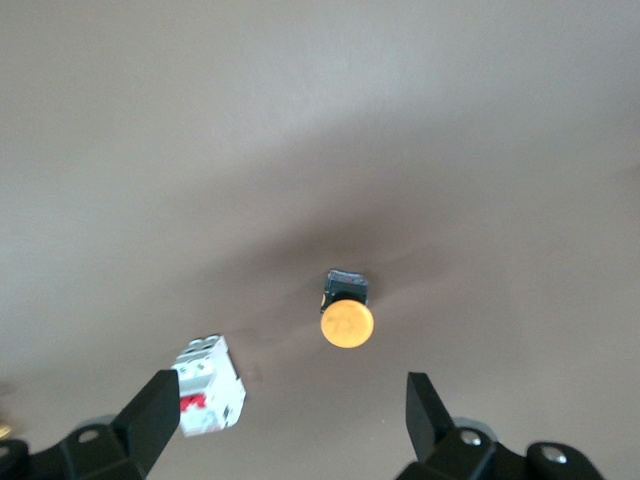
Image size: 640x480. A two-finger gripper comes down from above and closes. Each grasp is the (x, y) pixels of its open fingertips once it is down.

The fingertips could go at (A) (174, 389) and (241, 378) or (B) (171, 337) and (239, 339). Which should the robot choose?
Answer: A

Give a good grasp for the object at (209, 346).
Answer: [[175, 390], [243, 380]]

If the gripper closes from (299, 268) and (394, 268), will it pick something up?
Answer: No

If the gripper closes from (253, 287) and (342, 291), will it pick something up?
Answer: No

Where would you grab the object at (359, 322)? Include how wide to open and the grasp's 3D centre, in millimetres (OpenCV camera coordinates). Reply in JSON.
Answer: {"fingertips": [[310, 308], [382, 306]], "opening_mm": 59, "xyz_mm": [19, 54, 317]}

